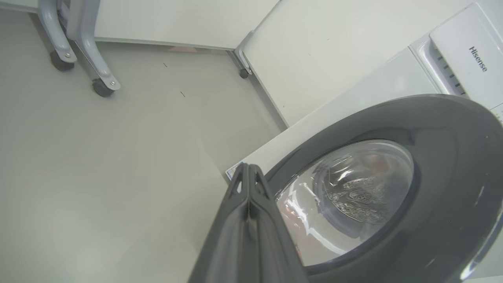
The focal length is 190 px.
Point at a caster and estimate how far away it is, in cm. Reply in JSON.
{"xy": [63, 66], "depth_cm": 54.9}
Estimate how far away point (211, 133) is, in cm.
86.0
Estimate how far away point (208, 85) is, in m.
1.01
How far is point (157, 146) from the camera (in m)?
0.66
